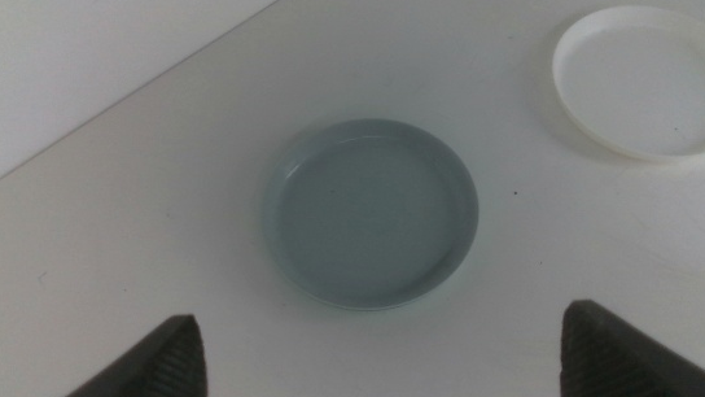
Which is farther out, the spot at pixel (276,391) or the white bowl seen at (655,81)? white bowl seen at (655,81)
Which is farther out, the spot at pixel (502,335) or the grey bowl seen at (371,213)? grey bowl seen at (371,213)
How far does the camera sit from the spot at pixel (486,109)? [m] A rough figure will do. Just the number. 0.58
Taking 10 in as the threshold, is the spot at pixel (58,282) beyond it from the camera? yes
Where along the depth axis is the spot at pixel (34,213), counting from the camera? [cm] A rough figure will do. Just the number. 56
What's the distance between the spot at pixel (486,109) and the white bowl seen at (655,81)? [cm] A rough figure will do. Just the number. 17
